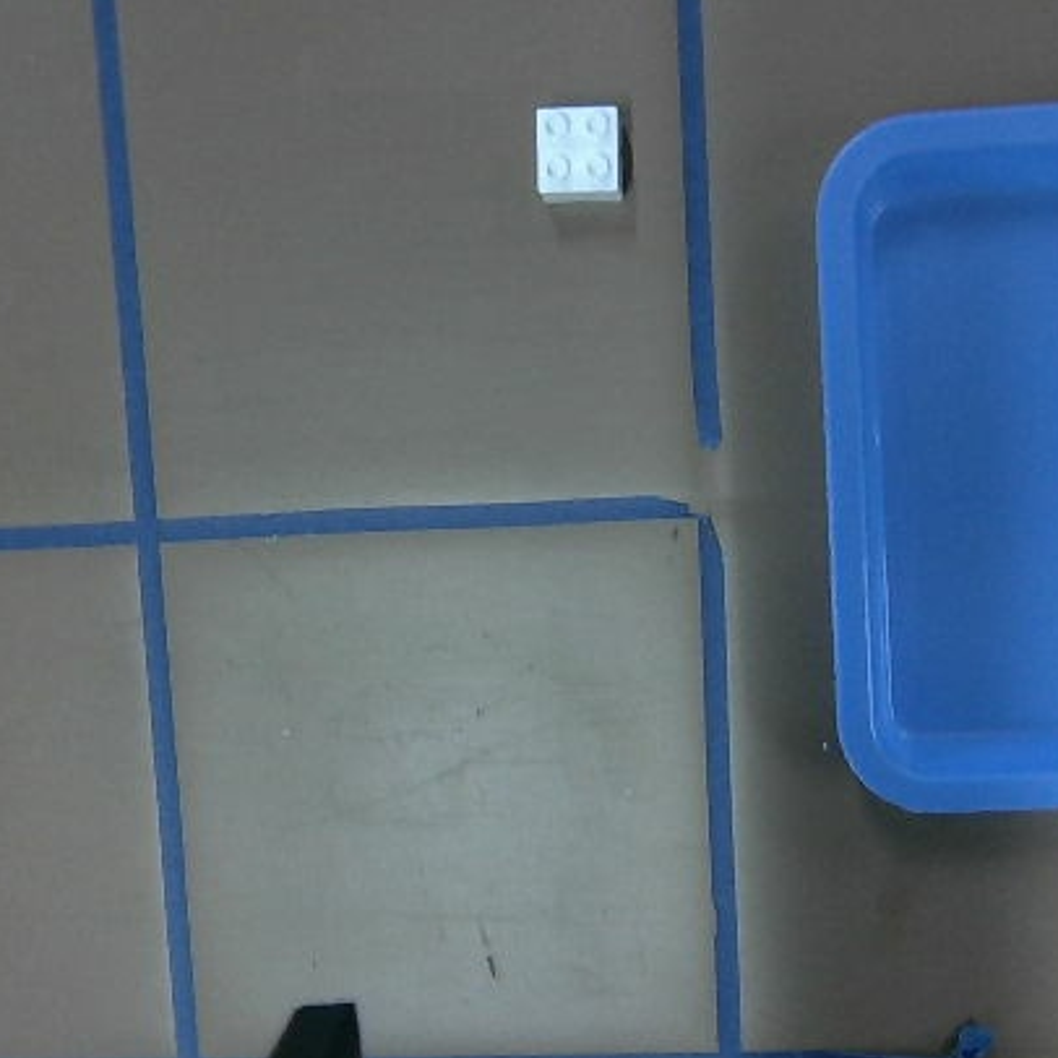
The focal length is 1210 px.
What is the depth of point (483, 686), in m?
0.518
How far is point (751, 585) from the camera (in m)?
0.507
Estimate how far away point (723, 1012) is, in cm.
52.4
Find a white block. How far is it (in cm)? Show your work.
Pixel: (579, 160)
Edge pixels: (579, 108), (579, 199)
Span in the image = 199 − 108 = 91 px
Real span ≈ 3.6 cm
Distance from the camera = focal length × real span / span in the image = 1210 × 3.6 / 91 = 47.9 cm
